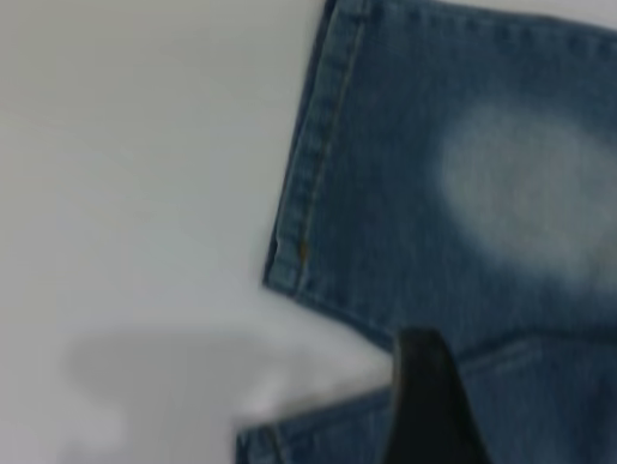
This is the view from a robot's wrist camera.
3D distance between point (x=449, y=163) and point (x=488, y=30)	9.0 cm
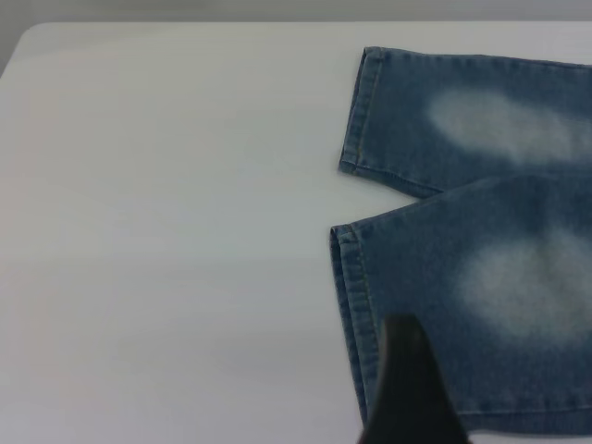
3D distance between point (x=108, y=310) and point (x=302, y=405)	18.1 cm
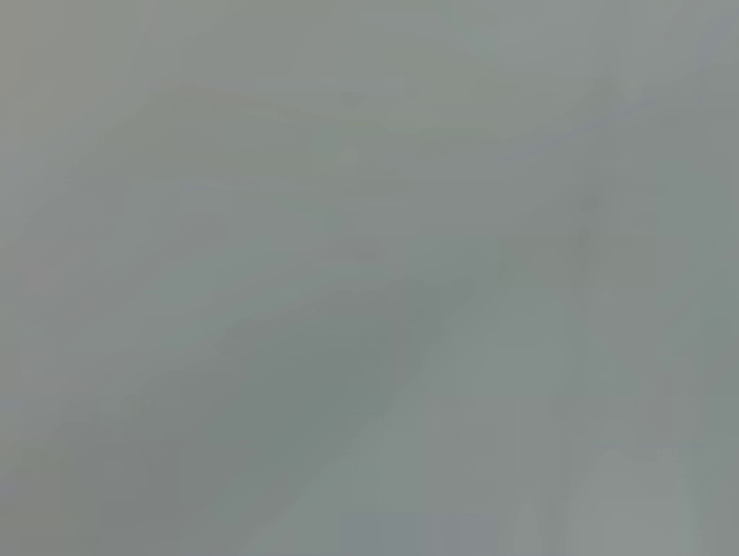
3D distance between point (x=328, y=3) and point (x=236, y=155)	5.5 cm
